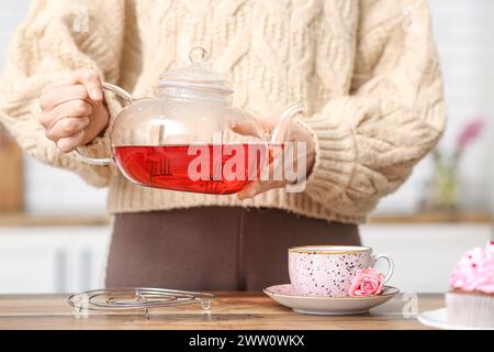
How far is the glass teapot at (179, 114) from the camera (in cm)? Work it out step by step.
Edges: (75, 150), (305, 173)
Actual span: about 24.8 cm
Span in the image = sqrt((305 - 75)^2 + (173 - 150)^2) = 231 px
Focal length: about 1600 px
Depth = focal length * actual span / span in the image = 1600 * 24.8 / 231 = 171.8 cm
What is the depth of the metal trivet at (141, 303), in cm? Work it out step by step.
Edges: (67, 299), (211, 305)
Actual span: about 16.2 cm
Span in the image = sqrt((211 - 67)^2 + (305 - 299)^2) = 144 px
Depth = focal length * actual span / span in the image = 1600 * 16.2 / 144 = 180.0 cm
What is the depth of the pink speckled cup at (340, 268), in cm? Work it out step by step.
Edges: (287, 269), (393, 269)
Actual span: about 11.4 cm
Span in the image = 393 - 287 = 106 px
Depth = focal length * actual span / span in the image = 1600 * 11.4 / 106 = 172.1 cm
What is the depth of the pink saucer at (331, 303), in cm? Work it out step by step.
Edges: (263, 290), (396, 294)
Actual span: about 14.2 cm
Span in the image = sqrt((396 - 263)^2 + (294 - 290)^2) = 133 px
Depth = focal length * actual span / span in the image = 1600 * 14.2 / 133 = 170.8 cm
